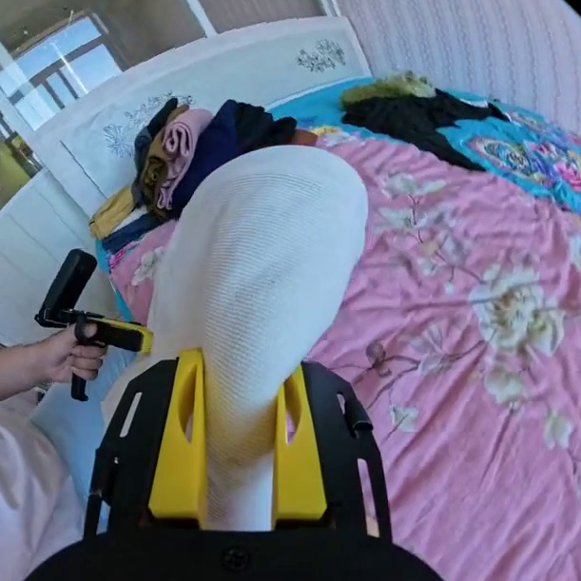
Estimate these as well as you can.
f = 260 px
Looking through the camera, pixel (368, 167) is about 66cm away.
Pixel (57, 229) sits 108cm from the camera.
Pixel (386, 168) and pixel (96, 354) sit about 74cm from each other.
The distance from the camera to pixel (119, 147) is 101cm.
The camera's distance to pixel (96, 354) comes out to 26cm.
Looking through the camera, pixel (386, 168) is about 65cm away.
The range from the camera to pixel (184, 491) is 5cm.
The actual distance between pixel (10, 304) and pixel (57, 229) is close to 56cm.
